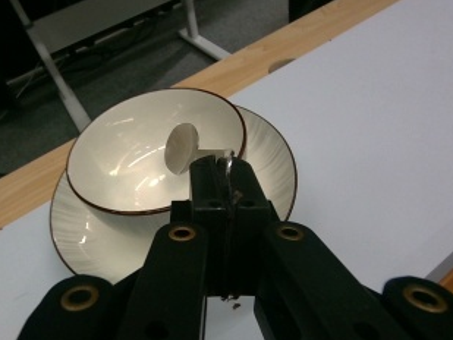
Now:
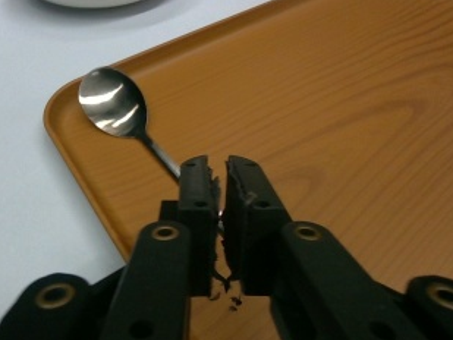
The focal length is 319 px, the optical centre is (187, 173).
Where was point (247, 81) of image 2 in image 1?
out of view
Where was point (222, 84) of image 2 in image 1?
out of view
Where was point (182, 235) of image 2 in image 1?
on the gripper
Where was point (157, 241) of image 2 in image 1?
on the gripper
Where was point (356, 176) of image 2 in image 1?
out of view
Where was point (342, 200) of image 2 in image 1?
out of view
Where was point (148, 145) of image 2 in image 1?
out of view
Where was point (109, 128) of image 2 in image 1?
out of view
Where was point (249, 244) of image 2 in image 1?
on the gripper
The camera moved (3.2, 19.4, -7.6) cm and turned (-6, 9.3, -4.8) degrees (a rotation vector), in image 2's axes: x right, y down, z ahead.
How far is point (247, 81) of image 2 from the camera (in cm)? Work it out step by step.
Same point in image 1: out of view, so can't triangulate
Depth ≈ 22.9 cm
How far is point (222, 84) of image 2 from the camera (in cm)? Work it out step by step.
Same point in image 1: out of view, so can't triangulate
Depth ≈ 22.8 cm
